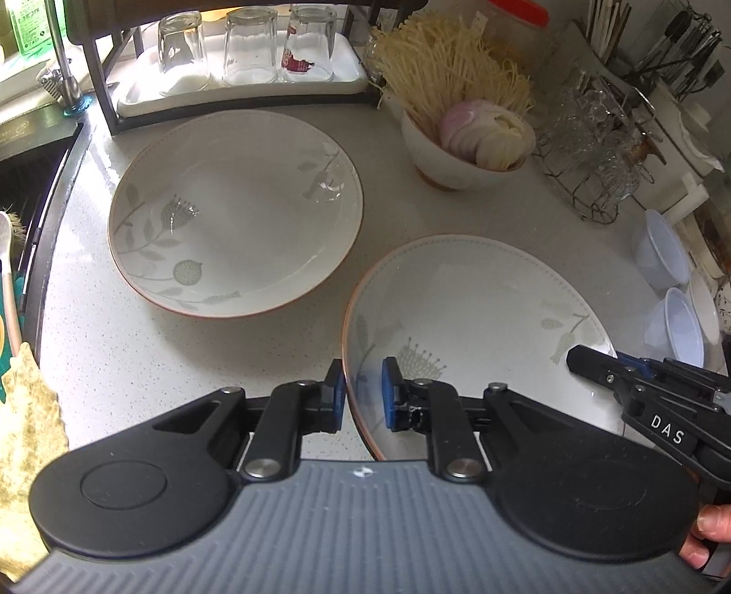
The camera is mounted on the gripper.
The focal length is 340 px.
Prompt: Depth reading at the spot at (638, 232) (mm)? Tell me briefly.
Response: 362 millimetres, roughly.

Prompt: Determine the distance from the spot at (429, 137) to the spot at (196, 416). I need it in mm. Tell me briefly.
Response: Approximately 251 millimetres.

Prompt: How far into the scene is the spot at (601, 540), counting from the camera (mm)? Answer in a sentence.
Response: I'd estimate 34 millimetres.

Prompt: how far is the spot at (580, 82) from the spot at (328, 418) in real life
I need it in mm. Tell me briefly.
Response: About 482 millimetres.

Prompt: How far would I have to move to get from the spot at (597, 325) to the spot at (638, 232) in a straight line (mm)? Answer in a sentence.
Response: It comes to 289 millimetres.

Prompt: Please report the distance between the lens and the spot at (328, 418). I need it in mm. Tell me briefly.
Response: About 98 millimetres.

